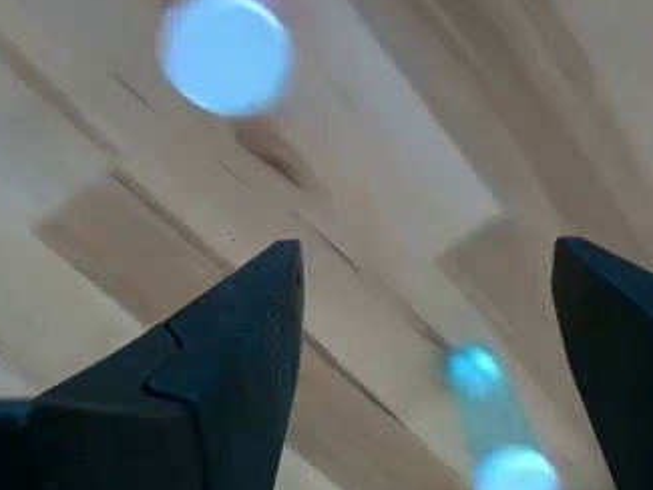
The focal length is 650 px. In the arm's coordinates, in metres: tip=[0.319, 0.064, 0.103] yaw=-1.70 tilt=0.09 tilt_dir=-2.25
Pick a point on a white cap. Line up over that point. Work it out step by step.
White cap: at (517, 480)
Going straight down, the gripper lands at: (384, 72)
Offset right in the image ≈ 0.039 m
Offset up in the image ≈ -0.125 m
Image right, in the arm's axes = (cos(yaw), sin(yaw)) = (cos(-1.70), sin(-1.70)) = (-0.129, -0.992)
Image up, in the arm's axes = (-sin(yaw), cos(yaw)) = (0.992, -0.129)
Move = offset right × image right + offset up × image up = 0.039 × (-0.129, -0.992) + (-0.125) × (0.992, -0.129) = (-0.129, -0.023) m
Goal = tip + move = (0.319, 0.064) + (-0.129, -0.023) = (0.190, 0.041) m
Length of the move = √((-0.129)² + (-0.023)²) = 0.131 m
Already lined up (within 0.02 m)? 0.131 ≥ 0.02, so no
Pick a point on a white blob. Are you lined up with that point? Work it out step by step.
White blob: at (224, 41)
Going straight down, the gripper lands at: (384, 72)
Offset right in the image ≈ -0.041 m
Offset up in the image ≈ 0.026 m
Image right, in the arm's axes = (cos(yaw), sin(yaw)) = (cos(-1.70), sin(-1.70)) = (-0.129, -0.992)
Image up, in the arm's axes = (-sin(yaw), cos(yaw)) = (0.992, -0.129)
Move = offset right × image right + offset up × image up = -0.041 × (-0.129, -0.992) + 0.026 × (0.992, -0.129) = (0.031, 0.037) m
Goal = tip + move = (0.319, 0.064) + (0.031, 0.037) = (0.350, 0.101) m
Length of the move = √(0.031² + 0.037²) = 0.048 m
Lined up (within 0.02 m)? 0.048 ≥ 0.02, so no
